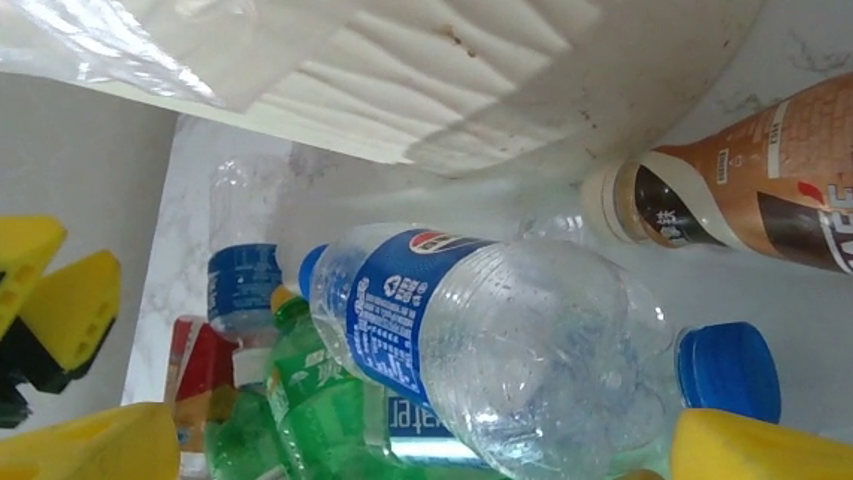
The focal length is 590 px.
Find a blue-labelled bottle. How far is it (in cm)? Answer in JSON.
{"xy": [543, 355], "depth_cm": 14.2}
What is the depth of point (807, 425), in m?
0.19
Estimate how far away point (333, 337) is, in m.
0.21
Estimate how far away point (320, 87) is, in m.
0.17
